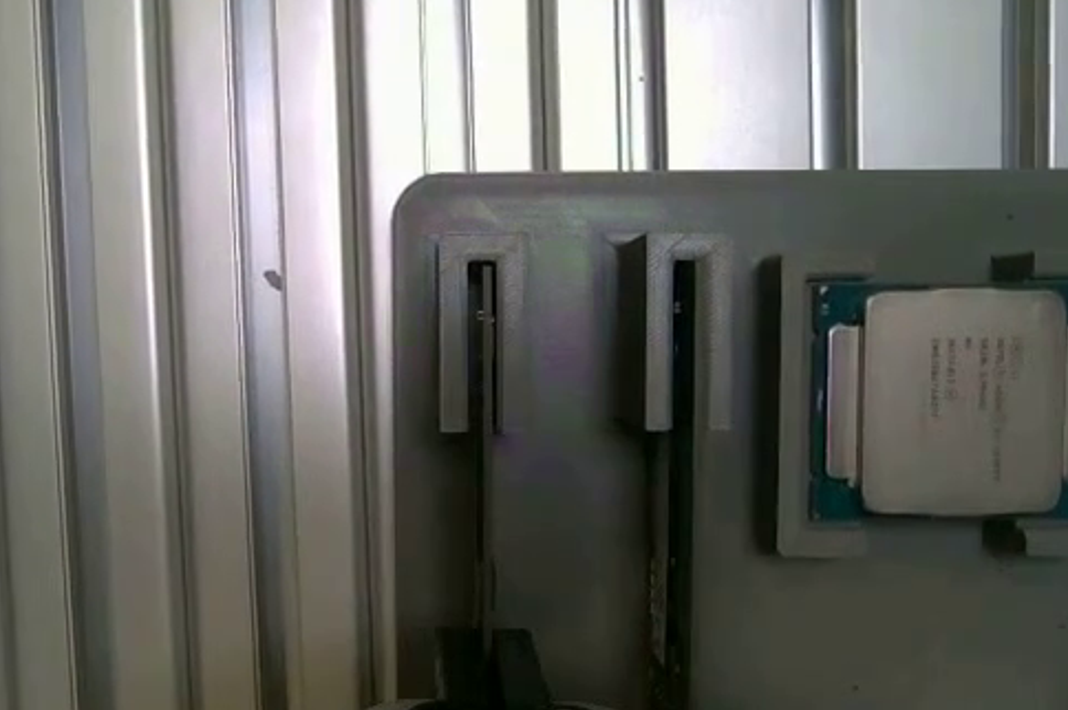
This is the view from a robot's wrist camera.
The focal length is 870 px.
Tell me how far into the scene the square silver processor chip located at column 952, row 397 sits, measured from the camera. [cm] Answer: 16.1
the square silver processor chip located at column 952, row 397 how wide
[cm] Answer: 3.9
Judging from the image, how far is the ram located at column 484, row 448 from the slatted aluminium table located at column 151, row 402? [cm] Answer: 7.3
